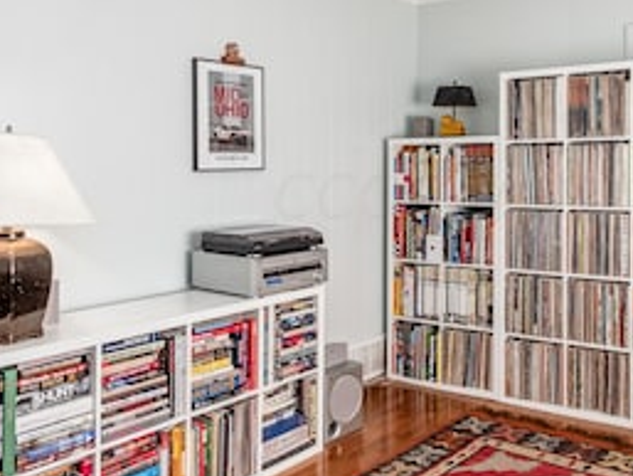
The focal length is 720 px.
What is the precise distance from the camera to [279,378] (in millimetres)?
3263

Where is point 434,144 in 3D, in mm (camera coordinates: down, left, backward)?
(-566, -726, -4240)

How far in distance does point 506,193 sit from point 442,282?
68 cm

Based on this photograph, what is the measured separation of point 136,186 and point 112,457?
1127 millimetres

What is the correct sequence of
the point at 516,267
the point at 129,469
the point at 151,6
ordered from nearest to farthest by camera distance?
the point at 129,469, the point at 151,6, the point at 516,267

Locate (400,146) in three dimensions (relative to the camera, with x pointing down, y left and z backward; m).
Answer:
(-0.57, -0.54, -4.39)

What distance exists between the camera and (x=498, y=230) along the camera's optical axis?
393 centimetres

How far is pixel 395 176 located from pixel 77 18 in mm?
2073

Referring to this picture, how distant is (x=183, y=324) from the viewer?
2.86 metres

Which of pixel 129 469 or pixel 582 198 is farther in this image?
pixel 582 198

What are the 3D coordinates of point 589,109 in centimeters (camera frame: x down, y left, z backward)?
(-67, -144, -356)

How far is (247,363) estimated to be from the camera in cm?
313

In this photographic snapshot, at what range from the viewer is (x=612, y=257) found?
3548 mm

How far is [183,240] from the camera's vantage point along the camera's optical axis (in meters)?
3.45

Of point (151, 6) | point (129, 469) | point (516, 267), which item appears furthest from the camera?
point (516, 267)

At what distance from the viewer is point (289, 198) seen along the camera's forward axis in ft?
12.9

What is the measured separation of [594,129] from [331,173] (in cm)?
149

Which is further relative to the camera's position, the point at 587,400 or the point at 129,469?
the point at 587,400

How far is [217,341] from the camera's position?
3026 mm

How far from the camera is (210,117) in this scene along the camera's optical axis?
3472mm

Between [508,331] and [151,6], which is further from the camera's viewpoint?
[508,331]

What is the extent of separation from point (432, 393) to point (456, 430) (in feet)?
2.19

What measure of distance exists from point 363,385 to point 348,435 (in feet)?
1.29
